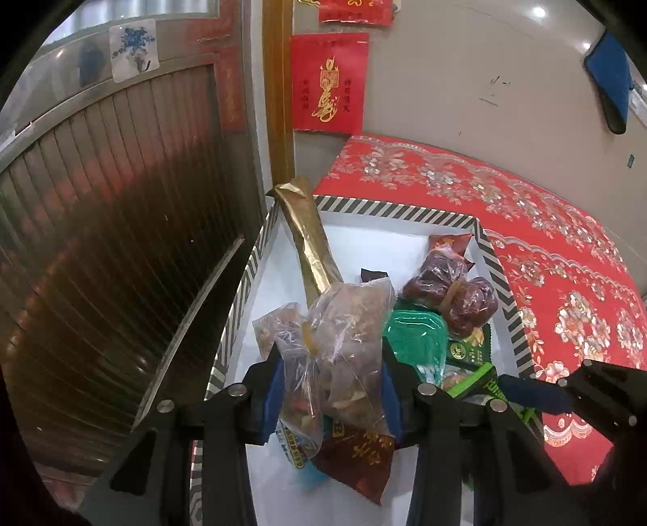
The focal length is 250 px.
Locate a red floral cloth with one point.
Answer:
[566,258]

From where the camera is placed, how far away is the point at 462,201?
0.331 metres

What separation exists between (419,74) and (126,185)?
1.906 ft

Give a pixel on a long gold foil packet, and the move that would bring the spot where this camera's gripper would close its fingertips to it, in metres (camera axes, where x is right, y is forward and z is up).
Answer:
(311,239), offset (-0.014, 0.060, 0.065)

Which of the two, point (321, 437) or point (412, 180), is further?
point (412, 180)

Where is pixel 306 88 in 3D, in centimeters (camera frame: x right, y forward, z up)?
(-5.4, 45.5, 44.2)

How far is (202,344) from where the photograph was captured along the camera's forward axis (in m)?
0.469

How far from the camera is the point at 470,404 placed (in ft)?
0.230

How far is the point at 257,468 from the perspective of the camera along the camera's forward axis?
0.120m

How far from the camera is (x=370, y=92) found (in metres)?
0.441

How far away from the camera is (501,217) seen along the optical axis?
31.6cm

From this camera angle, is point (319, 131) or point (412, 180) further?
point (319, 131)

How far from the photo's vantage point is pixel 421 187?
34.7 centimetres

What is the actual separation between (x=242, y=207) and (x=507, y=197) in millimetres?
569

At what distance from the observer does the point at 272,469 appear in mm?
121

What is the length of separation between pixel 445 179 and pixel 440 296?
0.988 ft

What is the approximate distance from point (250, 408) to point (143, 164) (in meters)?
0.340

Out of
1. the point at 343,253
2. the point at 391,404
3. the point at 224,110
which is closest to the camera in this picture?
the point at 391,404

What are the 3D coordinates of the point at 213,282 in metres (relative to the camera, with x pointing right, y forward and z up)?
(-0.247, 0.488, -0.010)
